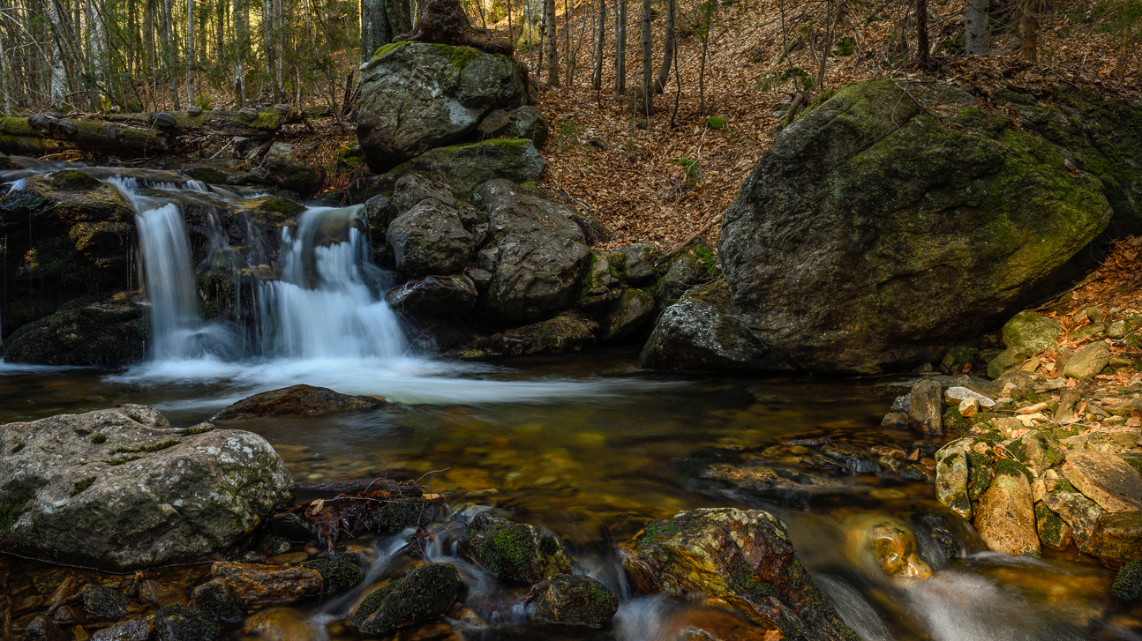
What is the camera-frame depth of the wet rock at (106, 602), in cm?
316.2
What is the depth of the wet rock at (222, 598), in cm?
318.9
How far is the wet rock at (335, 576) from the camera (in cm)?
350.4
